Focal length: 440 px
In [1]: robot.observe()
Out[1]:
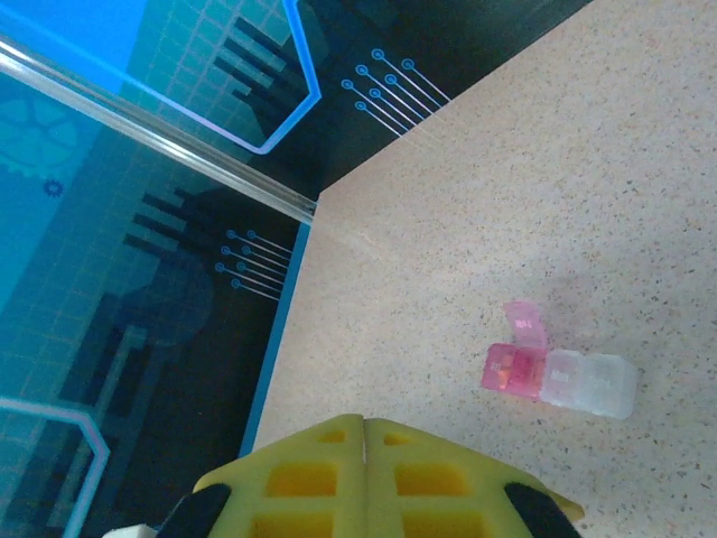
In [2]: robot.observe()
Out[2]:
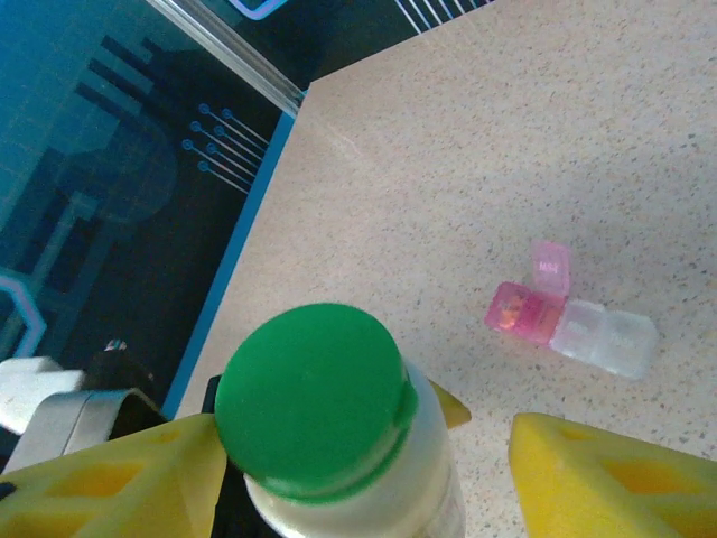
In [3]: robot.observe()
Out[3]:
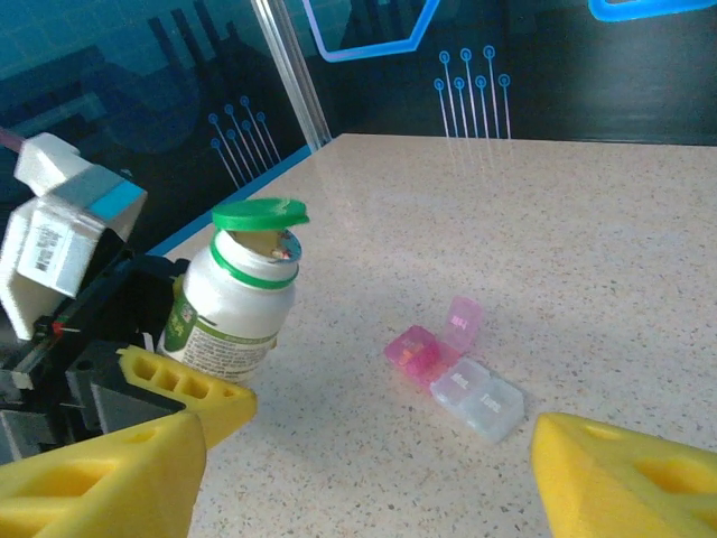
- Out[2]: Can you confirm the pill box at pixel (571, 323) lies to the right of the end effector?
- yes
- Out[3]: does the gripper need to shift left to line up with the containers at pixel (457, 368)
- no
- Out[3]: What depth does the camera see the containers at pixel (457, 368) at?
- 0.327 m
